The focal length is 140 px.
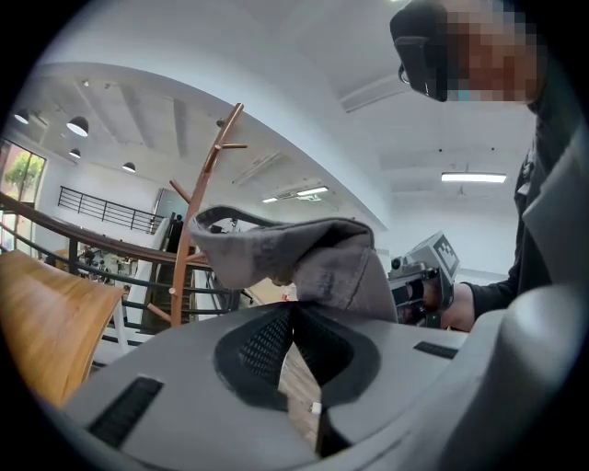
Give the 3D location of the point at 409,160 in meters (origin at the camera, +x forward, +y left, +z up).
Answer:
(2.129, -2.244, 1.471)

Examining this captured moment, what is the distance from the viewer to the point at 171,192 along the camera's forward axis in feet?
14.919

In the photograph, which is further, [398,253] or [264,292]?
[398,253]

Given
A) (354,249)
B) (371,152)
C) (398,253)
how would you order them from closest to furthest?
1. (354,249)
2. (371,152)
3. (398,253)

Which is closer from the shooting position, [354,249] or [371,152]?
[354,249]

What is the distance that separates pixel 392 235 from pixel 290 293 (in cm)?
325.2

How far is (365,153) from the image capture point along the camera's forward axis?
212.7cm

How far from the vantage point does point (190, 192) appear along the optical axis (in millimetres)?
4571

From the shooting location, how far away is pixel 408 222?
2.909 meters

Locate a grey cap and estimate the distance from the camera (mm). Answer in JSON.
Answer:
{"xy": [294, 253], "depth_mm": 106}

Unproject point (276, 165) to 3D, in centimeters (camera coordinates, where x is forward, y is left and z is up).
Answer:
(373.5, 56.2, 199.0)

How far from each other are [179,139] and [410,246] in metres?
7.096

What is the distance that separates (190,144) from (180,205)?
8.687ft

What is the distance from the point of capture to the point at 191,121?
2.414m

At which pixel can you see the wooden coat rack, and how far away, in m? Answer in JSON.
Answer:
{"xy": [197, 202], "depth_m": 0.357}

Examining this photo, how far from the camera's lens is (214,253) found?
10.2 centimetres

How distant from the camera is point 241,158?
3.925m

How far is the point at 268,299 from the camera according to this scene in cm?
107.1

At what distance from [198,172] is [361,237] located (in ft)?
20.758
